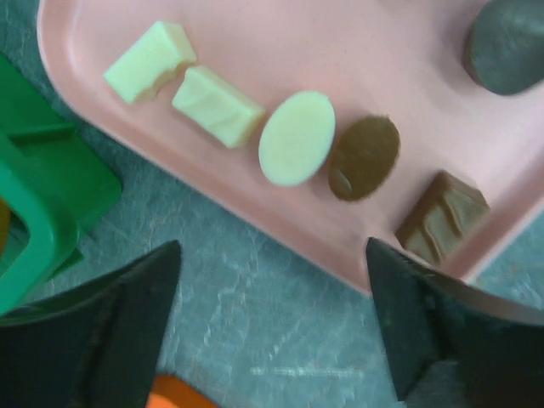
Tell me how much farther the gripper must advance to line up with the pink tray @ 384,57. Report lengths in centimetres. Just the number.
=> 4.8
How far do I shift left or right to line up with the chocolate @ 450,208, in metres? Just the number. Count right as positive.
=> +0.071
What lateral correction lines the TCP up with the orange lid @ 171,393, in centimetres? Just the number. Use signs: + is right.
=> -6.6
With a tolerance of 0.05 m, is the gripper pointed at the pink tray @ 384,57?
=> No.
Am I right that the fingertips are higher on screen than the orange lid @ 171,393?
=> Yes.
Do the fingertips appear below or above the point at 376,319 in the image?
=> Above.
